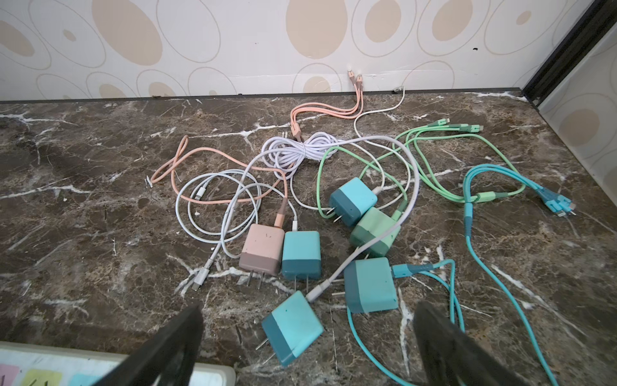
<question>How is the teal plug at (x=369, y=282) positioned relative to the camera? Give its x, y, z in metres, where the axes are x right, y down, z forward.</question>
<answer>(0.058, 0.081, 0.203)</answer>
<question>Estimate the camera-relative 3D coordinates of the teal charger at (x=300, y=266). Units: metres. Axes: x right, y down, z forward.</question>
<answer>(-0.008, 0.073, 0.225)</answer>
